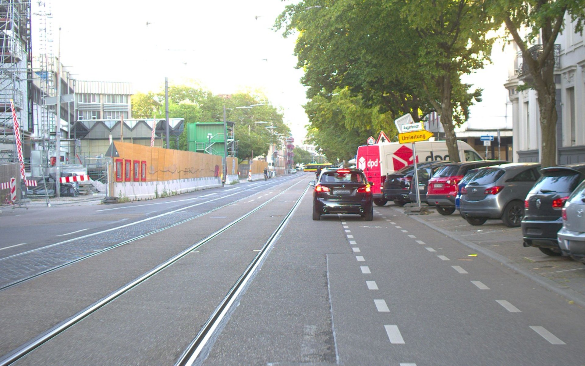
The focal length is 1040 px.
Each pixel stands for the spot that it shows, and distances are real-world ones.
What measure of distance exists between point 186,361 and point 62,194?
49.8 m

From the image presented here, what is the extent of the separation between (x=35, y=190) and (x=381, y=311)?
1637 inches

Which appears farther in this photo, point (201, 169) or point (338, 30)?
point (201, 169)

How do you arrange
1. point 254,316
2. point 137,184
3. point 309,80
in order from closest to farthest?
point 254,316 → point 309,80 → point 137,184

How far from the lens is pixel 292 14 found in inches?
1372

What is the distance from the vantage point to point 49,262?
17.5 m

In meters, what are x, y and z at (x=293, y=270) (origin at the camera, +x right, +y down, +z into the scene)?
(0.04, 1.38, 15.89)

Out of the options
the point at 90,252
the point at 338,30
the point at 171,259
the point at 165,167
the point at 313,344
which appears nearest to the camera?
the point at 313,344

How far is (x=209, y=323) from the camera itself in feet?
33.8

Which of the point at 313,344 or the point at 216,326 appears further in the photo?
the point at 216,326

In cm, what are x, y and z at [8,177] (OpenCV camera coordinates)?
(-1349, -8, 4983)

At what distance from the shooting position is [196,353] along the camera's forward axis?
8.70 meters

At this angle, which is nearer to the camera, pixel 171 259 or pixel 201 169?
pixel 171 259

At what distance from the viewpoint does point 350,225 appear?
92.5 feet

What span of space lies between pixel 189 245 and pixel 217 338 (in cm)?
1184

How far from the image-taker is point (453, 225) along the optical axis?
87.7 feet

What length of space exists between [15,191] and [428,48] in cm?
2327

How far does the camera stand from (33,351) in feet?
29.4

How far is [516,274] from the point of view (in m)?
15.2

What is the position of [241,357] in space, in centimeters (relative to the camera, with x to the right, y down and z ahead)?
(-41, 145, 857)

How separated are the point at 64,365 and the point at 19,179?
143 ft

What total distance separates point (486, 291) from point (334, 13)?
67.2 feet

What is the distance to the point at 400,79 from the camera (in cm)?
4037
